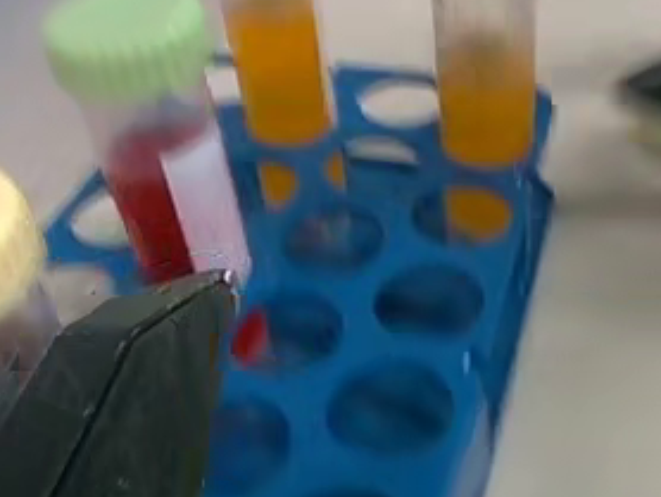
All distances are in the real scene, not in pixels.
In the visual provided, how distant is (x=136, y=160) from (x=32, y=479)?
0.521 ft

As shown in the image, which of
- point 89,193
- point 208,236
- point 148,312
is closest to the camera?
point 148,312

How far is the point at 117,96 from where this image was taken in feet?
0.676

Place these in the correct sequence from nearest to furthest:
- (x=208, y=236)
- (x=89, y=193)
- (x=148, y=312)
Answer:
(x=148, y=312) < (x=208, y=236) < (x=89, y=193)

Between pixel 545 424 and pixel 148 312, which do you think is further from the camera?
pixel 545 424

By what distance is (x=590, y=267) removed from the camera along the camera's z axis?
11.81 inches

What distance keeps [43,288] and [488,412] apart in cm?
11.0

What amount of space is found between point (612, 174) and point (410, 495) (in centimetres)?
17.7

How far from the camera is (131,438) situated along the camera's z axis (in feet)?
0.251

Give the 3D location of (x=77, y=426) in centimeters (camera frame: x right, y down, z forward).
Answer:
(-1.8, 1.3, 7.0)

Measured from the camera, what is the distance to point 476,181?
0.271m

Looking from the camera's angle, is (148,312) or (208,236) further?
(208,236)

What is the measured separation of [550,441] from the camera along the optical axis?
0.830 feet

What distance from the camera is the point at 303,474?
8.05 inches

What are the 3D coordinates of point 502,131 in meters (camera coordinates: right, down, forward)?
(0.050, -0.034, 0.267)

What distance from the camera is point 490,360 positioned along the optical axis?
236 mm

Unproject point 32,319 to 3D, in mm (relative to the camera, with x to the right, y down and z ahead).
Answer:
(-51, 12, 170)

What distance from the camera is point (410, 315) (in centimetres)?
24.8

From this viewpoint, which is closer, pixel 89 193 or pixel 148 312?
pixel 148 312

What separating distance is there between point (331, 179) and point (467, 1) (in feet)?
0.227

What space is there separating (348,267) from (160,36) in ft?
0.284

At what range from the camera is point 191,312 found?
0.305 feet

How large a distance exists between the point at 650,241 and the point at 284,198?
122 mm
